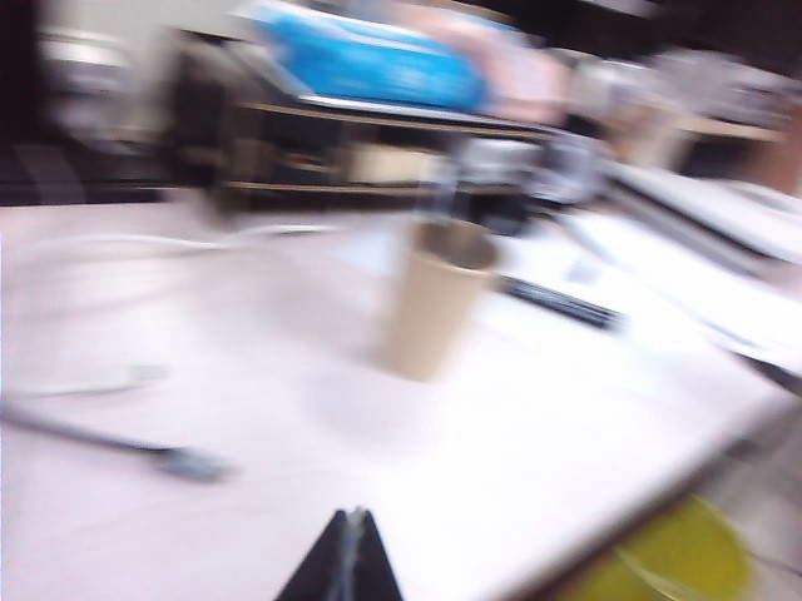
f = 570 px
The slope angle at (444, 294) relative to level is 83°.
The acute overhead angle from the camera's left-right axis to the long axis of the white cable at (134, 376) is 31°.
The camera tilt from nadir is 60°.
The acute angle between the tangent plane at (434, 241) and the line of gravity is 16°.
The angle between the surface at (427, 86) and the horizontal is 89°.
